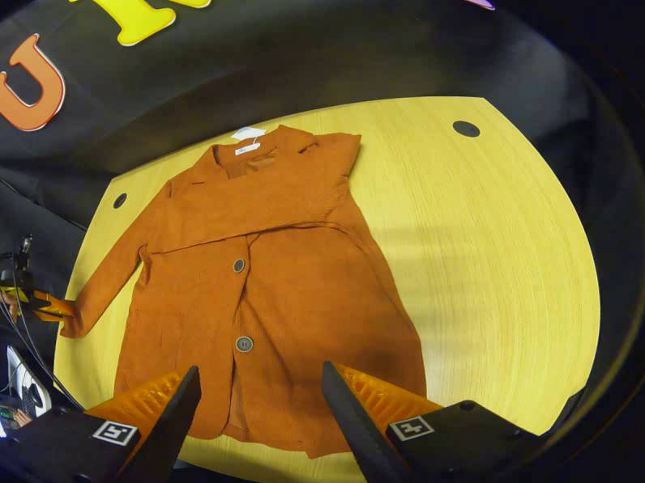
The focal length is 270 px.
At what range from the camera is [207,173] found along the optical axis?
47.6cm

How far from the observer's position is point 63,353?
1.123 feet

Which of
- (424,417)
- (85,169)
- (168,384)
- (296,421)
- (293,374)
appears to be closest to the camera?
(424,417)

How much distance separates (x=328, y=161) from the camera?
410 millimetres

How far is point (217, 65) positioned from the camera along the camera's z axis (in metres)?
0.339

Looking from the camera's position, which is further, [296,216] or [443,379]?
[296,216]

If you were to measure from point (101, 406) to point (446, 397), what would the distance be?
1.043ft

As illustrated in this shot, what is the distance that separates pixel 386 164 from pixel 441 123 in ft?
0.636

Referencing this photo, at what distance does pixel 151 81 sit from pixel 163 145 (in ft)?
0.824

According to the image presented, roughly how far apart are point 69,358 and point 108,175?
25.31 inches

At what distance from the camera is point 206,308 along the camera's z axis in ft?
1.071

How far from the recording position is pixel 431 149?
413 mm

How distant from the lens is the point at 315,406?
0.238 m

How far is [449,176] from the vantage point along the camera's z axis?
37.7 centimetres

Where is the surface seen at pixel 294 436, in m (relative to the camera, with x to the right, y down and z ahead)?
(-0.014, 0.247, 0.216)

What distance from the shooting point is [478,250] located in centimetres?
30.8

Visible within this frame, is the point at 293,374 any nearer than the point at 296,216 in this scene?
Yes

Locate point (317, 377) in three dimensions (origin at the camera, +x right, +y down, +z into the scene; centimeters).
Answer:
(0.2, 17.4, 26.2)

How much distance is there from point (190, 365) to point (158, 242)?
0.269m

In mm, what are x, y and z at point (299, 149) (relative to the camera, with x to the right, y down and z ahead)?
(-35, -190, 448)

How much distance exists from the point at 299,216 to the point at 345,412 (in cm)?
30.7

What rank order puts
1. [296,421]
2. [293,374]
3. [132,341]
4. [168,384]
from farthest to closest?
1. [132,341]
2. [293,374]
3. [296,421]
4. [168,384]

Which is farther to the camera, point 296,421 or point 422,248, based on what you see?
point 422,248
